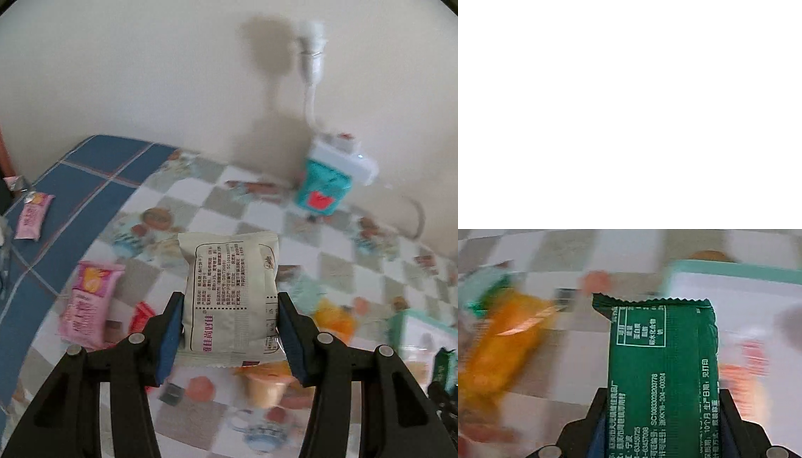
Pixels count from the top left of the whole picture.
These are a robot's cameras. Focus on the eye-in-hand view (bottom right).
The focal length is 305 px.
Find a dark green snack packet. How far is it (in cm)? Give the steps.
Position in the image: (664, 398)
Endpoints: (608, 396), (717, 387)
Apparent size = sqrt((717 - 608)**2 + (396 - 387)**2) = 109 px
True size ~ 3.9 cm
Distance from the camera = focal length * true size / apparent size = 305 * 3.9 / 109 = 10.9 cm
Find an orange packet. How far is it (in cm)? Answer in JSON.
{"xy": [505, 354], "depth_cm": 20.9}
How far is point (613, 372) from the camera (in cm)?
10.7
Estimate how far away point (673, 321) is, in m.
0.113
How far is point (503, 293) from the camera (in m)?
0.235
